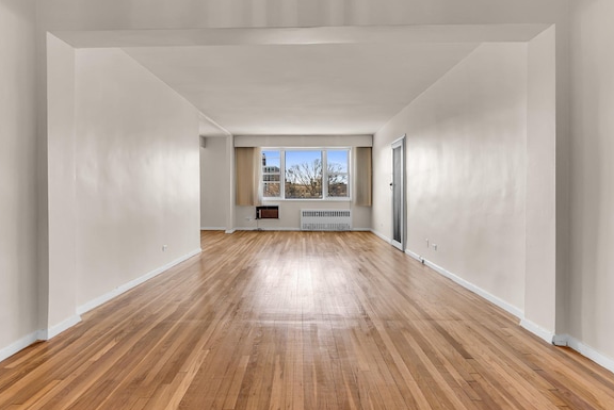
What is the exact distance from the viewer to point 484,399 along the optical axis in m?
1.93

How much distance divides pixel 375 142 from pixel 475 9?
7323 mm

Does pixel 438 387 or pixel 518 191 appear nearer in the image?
pixel 438 387

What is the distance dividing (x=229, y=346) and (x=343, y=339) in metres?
0.83

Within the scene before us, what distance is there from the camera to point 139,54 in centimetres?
401

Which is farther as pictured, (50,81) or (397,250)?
(397,250)

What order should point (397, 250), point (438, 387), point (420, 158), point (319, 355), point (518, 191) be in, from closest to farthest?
point (438, 387)
point (319, 355)
point (518, 191)
point (420, 158)
point (397, 250)

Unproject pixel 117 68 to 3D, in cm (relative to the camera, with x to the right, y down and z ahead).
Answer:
(-203, -147, 383)

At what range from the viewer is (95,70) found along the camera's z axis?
343 cm

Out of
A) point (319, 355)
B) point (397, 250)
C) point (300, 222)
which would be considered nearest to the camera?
point (319, 355)

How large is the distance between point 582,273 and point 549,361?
0.64 m

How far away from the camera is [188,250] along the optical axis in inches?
242

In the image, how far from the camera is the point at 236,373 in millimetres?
2180

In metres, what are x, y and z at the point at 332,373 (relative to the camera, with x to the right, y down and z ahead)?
(0.15, 1.01, 2.19)

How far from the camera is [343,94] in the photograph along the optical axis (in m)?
5.76

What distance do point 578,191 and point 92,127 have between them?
4.05 m

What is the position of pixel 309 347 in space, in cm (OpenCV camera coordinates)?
(2, 99, 255)

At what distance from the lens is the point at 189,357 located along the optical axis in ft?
7.84

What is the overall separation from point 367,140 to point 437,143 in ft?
17.1

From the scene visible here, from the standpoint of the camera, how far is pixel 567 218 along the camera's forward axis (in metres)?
2.61

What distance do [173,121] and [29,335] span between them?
3638 mm

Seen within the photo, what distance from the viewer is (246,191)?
1045 centimetres

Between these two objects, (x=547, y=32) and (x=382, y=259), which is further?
(x=382, y=259)
